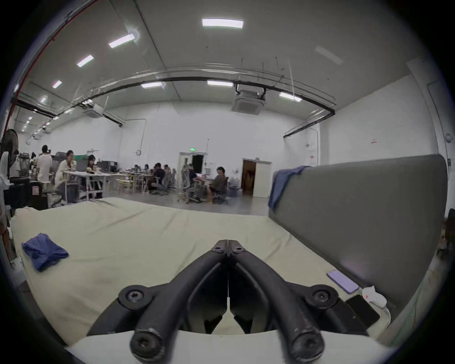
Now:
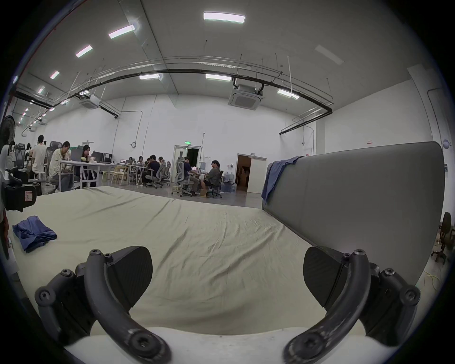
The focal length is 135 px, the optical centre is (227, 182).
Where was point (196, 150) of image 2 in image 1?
[201, 156]
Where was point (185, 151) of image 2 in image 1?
[190, 158]
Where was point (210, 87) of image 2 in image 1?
[212, 93]
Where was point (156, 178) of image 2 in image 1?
[162, 185]
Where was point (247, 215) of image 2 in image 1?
[254, 224]
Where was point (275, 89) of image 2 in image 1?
[278, 93]
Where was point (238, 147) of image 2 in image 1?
[242, 152]
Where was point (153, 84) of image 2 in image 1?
[155, 92]
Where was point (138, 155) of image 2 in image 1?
[144, 163]
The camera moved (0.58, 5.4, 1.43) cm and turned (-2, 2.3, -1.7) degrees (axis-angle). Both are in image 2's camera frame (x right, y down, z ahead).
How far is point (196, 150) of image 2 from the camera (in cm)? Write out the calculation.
Same point in image 1: (201, 156)
Lens distortion: small
With the camera's turn undone = (201, 156) rotated by (2, -2.3, 1.7) degrees = (196, 150)
Disparity in x = 196 - 196 = 0 px, too small to triangulate
Depth ≈ 708.4 cm
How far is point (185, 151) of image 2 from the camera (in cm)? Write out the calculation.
Same point in image 1: (190, 158)
Lens distortion: small
With the camera's turn undone = (190, 158) rotated by (2, -2.3, 1.7) degrees = (185, 152)
Disparity in y = 152 - 151 = 1 px, too small to triangulate
Depth ≈ 701.7 cm
